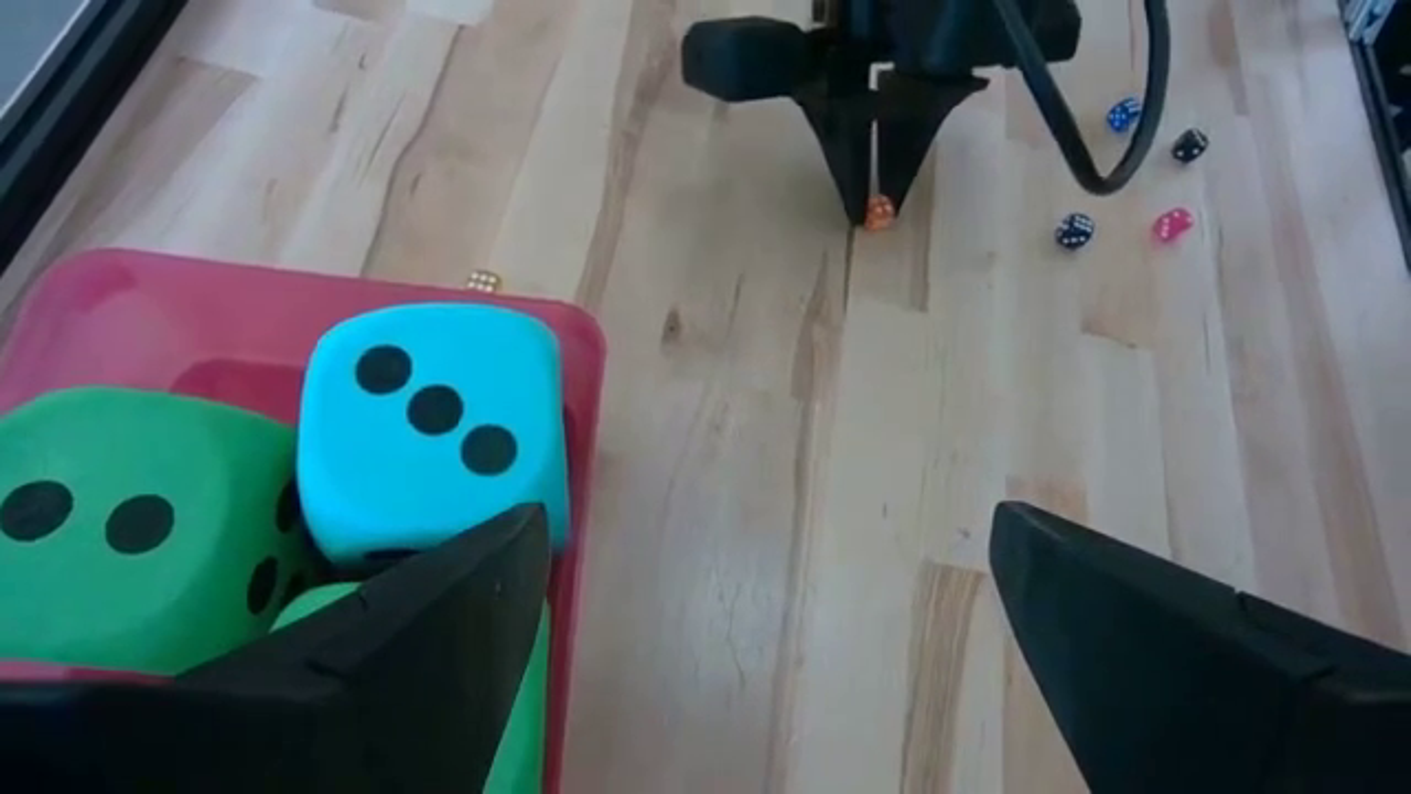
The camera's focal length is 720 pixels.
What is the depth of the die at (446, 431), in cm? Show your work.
Physical span: about 7.7 cm
Edge pixels: (301, 442), (563, 423)
Span in pixels = sqrt((563 - 301)^2 + (442 - 423)^2) = 263 px
Distance = focal length * physical span / span in pixels = 720 * 7.7 / 263 = 21.1 cm
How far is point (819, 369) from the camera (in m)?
0.35
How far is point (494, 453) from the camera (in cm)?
22.1
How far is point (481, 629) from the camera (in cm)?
8.2
